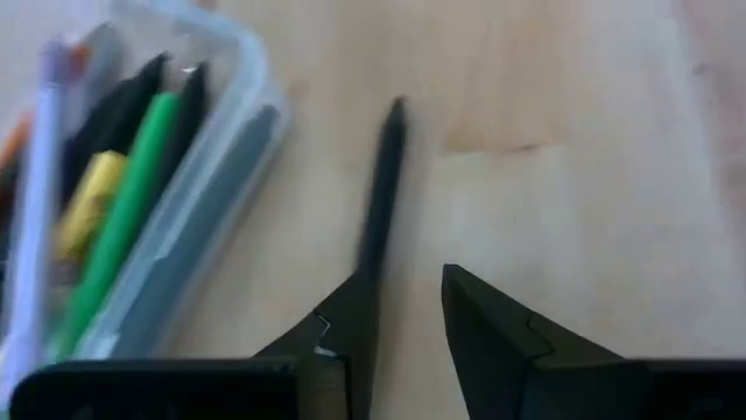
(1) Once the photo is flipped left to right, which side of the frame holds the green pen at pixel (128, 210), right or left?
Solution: right
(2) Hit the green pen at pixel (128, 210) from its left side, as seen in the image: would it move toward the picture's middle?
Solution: yes
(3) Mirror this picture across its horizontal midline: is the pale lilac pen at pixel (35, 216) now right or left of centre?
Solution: left
